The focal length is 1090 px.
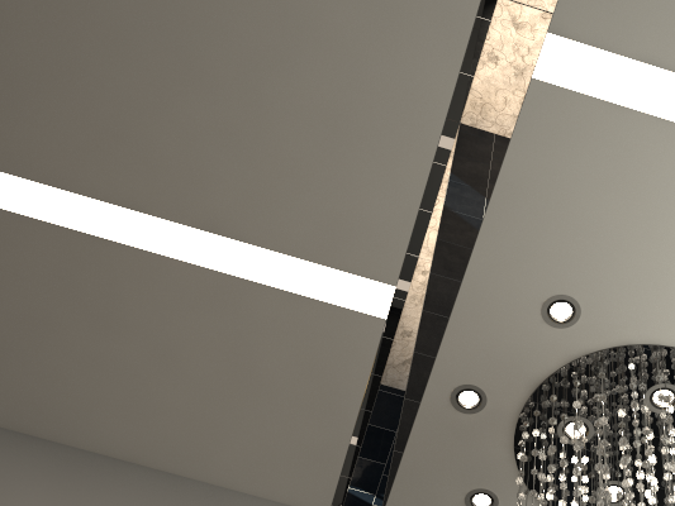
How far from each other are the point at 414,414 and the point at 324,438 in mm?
538

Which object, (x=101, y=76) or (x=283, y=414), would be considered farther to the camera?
(x=283, y=414)

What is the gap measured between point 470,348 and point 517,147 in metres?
1.09

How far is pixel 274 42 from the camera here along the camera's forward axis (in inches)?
192

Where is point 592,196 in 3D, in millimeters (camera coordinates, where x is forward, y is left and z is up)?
(4961, -1148, 251)

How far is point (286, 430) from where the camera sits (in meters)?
5.93

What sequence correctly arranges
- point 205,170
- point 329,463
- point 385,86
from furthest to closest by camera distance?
point 329,463 → point 205,170 → point 385,86

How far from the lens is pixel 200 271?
5521 millimetres

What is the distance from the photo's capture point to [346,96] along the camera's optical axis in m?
4.95

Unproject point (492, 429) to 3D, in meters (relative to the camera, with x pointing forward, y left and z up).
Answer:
(5.69, -0.82, -0.93)

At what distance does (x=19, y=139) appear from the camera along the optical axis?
17.5 ft

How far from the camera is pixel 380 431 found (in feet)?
19.1

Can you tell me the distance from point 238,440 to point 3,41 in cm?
231

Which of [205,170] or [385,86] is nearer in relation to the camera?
[385,86]

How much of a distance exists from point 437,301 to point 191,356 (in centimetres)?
135

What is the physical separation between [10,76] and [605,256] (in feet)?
9.18

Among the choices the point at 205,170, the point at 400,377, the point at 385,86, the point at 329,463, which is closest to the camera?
the point at 385,86

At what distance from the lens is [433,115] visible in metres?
4.92

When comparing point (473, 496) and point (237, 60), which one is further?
point (473, 496)

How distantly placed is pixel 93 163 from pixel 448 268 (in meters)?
1.73

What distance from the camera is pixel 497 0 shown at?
4.63 m

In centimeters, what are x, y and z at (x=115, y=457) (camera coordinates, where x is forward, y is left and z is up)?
(624, 126, -117)

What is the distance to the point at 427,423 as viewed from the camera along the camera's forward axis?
5.74 meters
